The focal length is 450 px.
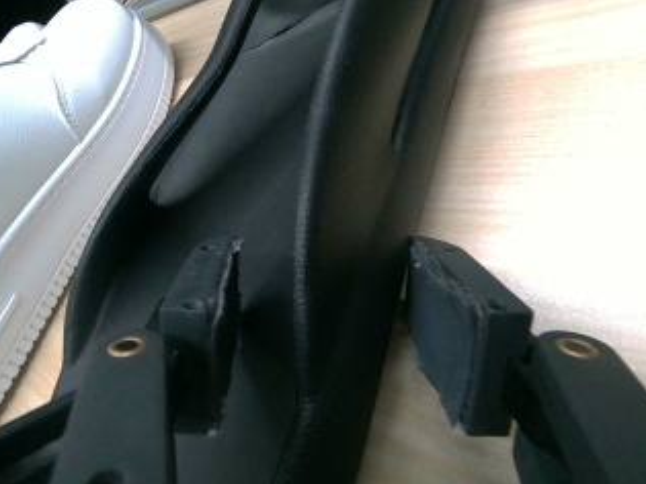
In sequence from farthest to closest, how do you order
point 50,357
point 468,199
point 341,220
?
point 50,357 → point 468,199 → point 341,220

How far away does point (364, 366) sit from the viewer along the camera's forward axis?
82 millimetres

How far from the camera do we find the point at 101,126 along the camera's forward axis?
0.669 feet

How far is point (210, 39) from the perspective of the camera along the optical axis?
0.888 ft

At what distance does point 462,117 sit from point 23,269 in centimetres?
17.5

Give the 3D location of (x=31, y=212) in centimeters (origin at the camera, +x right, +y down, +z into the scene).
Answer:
(-12.2, -1.2, 17.6)

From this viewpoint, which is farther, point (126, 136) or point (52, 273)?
point (126, 136)

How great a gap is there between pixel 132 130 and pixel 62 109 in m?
0.033

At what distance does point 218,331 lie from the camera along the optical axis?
0.240 feet

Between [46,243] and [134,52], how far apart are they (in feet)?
0.384

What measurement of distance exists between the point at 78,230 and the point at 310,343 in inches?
6.53

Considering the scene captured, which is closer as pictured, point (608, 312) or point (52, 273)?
point (608, 312)

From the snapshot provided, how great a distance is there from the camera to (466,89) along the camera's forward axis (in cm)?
14.7

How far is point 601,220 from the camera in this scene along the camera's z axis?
10.6 cm

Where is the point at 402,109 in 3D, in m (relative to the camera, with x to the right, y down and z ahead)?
(0.016, -0.027, 0.093)

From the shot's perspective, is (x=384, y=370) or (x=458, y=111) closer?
(x=384, y=370)

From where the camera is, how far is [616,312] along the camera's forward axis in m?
0.094

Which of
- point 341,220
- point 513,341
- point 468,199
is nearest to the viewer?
point 513,341

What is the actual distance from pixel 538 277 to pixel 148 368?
3.38 inches

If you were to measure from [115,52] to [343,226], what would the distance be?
0.200 meters

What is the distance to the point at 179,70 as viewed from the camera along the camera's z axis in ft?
0.878

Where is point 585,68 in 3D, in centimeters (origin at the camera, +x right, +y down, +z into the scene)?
(7.3, -4.8, 13.0)

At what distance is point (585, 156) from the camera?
0.380 ft
